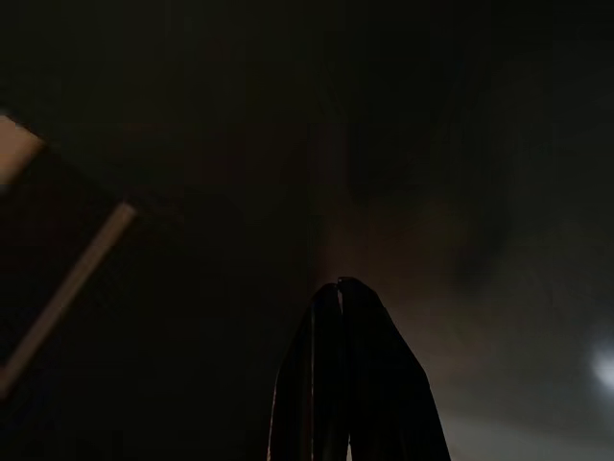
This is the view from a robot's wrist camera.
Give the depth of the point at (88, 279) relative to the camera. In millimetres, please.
893
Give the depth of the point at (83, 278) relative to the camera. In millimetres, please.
874
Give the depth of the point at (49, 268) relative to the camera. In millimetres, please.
897
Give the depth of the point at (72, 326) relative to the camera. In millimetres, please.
854
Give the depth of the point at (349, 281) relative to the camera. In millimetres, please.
115
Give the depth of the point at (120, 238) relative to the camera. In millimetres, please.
920
